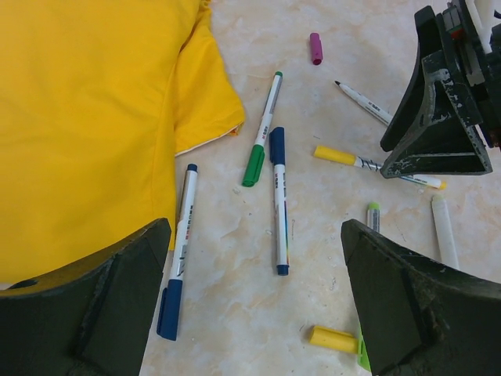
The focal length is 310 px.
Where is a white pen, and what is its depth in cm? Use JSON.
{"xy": [171, 295], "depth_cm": 22.4}
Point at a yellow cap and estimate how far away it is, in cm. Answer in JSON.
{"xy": [322, 152], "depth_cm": 30.0}
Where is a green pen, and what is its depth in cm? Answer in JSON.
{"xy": [253, 171], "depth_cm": 27.7}
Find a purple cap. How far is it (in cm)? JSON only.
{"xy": [315, 45], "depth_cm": 36.0}
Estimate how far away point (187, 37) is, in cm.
31.0
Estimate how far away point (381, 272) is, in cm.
10.2
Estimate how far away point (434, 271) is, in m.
0.083
